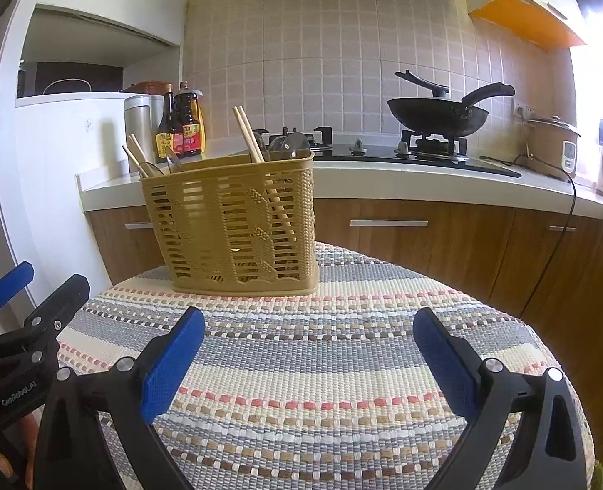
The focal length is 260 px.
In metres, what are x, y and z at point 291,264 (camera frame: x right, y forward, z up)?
(-0.010, 0.264, -0.020)

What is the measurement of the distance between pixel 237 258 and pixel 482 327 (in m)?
0.264

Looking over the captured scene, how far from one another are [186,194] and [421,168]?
38.2cm

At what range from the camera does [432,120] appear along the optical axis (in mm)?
539

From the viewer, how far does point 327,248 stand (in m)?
0.370

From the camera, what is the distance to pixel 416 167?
0.418 metres

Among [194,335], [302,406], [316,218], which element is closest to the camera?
[194,335]

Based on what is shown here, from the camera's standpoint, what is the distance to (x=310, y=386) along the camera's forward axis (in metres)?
0.177

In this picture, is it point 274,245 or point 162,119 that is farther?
point 162,119

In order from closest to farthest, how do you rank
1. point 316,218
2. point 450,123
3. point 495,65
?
point 316,218
point 450,123
point 495,65

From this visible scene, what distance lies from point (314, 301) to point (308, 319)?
2.9 cm

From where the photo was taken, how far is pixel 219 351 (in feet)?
0.694

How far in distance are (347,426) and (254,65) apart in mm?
1069

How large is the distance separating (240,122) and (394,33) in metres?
0.956

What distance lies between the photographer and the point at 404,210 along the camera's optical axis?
418mm

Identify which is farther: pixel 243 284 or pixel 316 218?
pixel 316 218

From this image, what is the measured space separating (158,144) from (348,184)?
2.179ft

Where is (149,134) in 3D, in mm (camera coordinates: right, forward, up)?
(-382, 516, 274)

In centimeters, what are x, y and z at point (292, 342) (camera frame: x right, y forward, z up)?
(-0.9, 21.8, -8.7)

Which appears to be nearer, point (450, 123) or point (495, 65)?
point (450, 123)

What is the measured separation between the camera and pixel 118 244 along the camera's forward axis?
0.508m

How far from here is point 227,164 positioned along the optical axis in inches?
11.06

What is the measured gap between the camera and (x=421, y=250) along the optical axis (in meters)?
0.456
